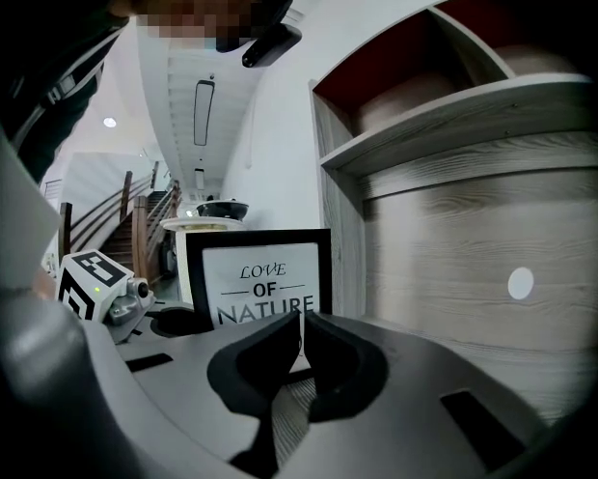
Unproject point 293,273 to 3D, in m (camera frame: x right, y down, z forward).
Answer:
(-0.006, 0.038, 0.158)

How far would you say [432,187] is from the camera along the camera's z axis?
0.196 meters

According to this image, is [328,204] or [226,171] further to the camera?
[226,171]

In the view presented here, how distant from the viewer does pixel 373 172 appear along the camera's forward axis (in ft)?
0.908

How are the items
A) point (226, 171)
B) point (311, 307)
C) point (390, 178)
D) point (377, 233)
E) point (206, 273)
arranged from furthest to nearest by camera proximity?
point (226, 171)
point (377, 233)
point (390, 178)
point (311, 307)
point (206, 273)

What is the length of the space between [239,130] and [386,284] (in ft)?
8.133

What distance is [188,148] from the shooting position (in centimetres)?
205.1

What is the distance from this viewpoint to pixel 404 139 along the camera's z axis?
160 mm

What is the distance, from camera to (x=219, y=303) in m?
0.132

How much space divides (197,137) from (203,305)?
247.9 centimetres

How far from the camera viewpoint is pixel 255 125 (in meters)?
1.109

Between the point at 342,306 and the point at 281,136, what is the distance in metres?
0.815

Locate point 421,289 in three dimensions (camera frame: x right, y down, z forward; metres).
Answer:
(0.231, 0.095, 0.221)

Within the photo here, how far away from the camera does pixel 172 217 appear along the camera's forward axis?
107.74 inches

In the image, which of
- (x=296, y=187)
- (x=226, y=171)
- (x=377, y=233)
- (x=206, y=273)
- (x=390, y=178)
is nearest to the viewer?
(x=206, y=273)

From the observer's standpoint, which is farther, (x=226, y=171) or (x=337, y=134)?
(x=226, y=171)

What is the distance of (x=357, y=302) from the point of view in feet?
1.016

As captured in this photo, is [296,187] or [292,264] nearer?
[292,264]

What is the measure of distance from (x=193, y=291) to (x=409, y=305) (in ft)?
1.181

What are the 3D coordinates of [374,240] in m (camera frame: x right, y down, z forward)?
(0.170, 0.003, 0.305)

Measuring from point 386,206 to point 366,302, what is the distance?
23.2 centimetres

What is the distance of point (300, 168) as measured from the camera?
1.775 ft

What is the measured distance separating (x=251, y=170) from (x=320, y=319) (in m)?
1.287
